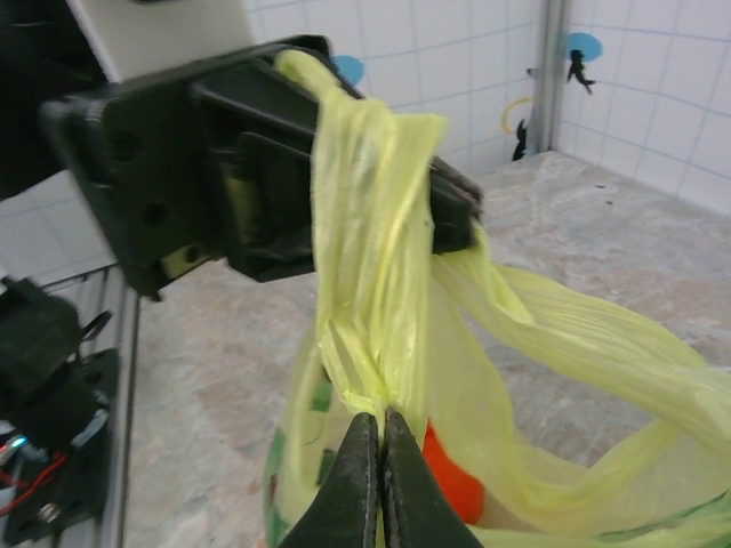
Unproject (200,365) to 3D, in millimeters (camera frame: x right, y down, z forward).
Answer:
(-177, 95, 465)

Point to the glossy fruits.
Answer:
[451,485]

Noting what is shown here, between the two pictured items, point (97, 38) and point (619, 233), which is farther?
point (619, 233)

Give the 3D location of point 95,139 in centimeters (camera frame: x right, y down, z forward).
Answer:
(-6.9, -3.4, 11.1)

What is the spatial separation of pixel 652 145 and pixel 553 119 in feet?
0.650

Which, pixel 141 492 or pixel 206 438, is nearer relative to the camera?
pixel 141 492

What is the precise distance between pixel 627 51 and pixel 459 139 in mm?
273

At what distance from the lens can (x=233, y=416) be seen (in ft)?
1.329

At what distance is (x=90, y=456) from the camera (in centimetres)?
37.9

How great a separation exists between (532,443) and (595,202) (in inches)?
16.25

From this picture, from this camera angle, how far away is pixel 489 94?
0.763 metres

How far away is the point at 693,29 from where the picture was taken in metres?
0.550

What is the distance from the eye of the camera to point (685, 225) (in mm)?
550

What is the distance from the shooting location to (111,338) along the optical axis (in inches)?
20.44

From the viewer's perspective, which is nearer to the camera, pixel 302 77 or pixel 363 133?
pixel 363 133

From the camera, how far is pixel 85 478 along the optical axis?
36.3cm

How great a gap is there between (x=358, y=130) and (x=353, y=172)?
0.010m

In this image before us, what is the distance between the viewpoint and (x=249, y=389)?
42.9 centimetres
